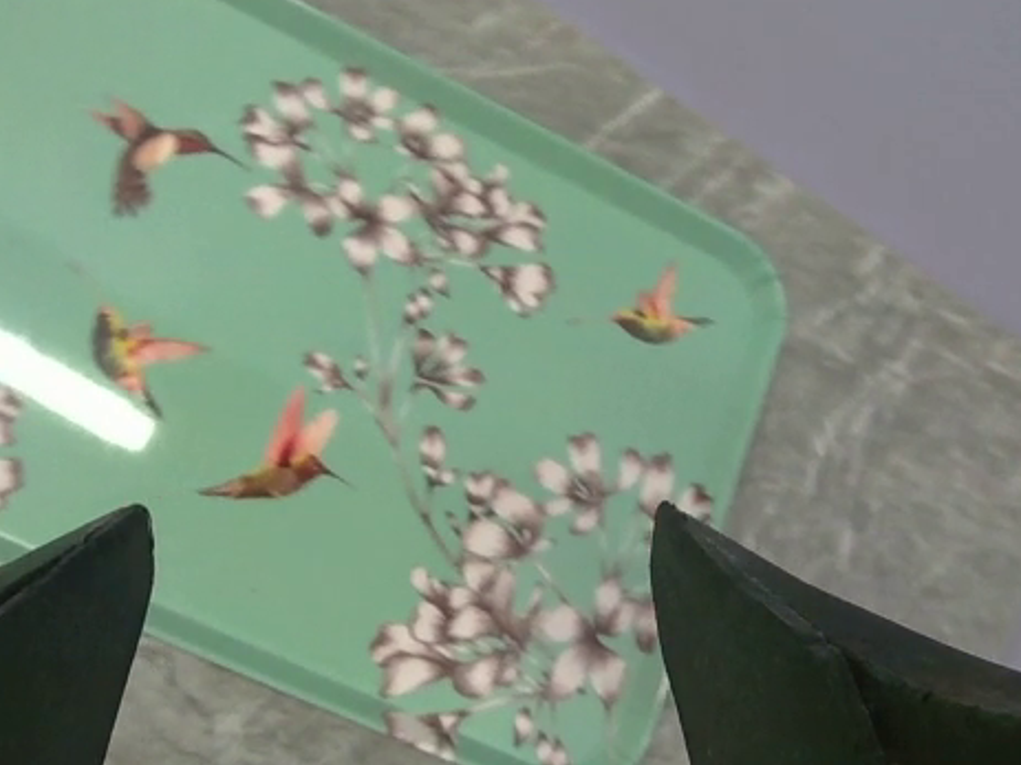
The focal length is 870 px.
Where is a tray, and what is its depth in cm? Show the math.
Position in the image: (402, 358)
Edge pixels: (157, 587), (392, 52)
Apparent span = √((392 - 157)² + (587 - 52)²) = 584 px
Physical span ≈ 29.2 cm
Distance from the camera = focal length × physical span / apparent span = 870 × 29.2 / 584 = 43.5 cm
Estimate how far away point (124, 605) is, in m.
0.136
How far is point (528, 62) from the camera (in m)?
0.481
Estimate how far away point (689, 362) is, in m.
0.463
